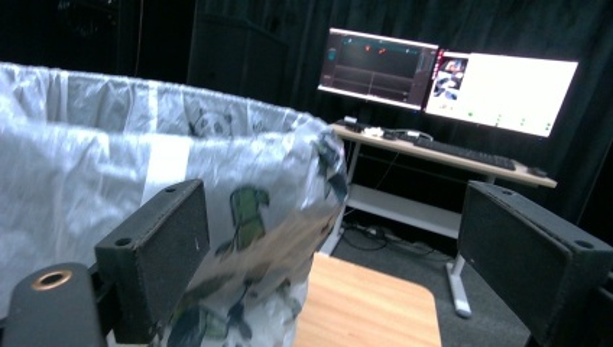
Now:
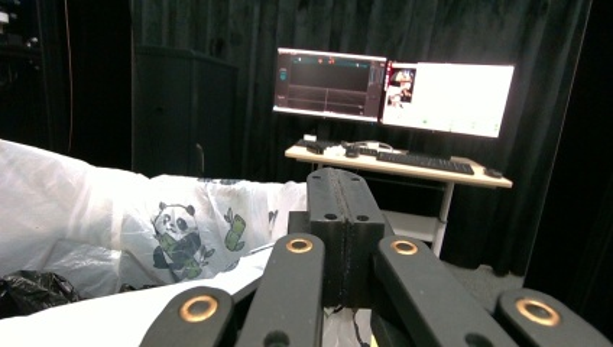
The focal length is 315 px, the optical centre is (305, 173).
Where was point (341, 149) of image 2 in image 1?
[379, 131]
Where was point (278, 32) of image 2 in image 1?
[332, 14]
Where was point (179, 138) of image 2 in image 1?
hidden
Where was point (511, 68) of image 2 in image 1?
[573, 65]
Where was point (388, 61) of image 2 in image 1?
[439, 49]
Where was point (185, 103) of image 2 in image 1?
[236, 70]
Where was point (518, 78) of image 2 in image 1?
[582, 77]
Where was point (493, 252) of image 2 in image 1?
hidden
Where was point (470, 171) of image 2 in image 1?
[511, 167]
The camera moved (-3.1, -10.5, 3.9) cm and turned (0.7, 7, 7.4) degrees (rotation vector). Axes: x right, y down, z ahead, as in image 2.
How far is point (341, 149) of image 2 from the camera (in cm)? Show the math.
In image 1: (379, 131)
Lens distortion: small
Corrected for the turn = (379, 131) rotated by (-0.7, -7, -7.4) degrees = (334, 129)
Shift in y = 129 - 149 = -20 px
Pixels from centre = 129 - 173 = -44 px
Depth = (focal length · move down - pixels from centre · move ahead) / shift = (315 · (-10.5) - (-44) · 3.9) / (-20) = (-3307.5 - (-171.6)) / (-20) = -3135.9 / (-20) = 156.8 cm
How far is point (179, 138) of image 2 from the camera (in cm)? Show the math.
In image 1: hidden, so can't triangulate
Depth ≈ 153.2 cm
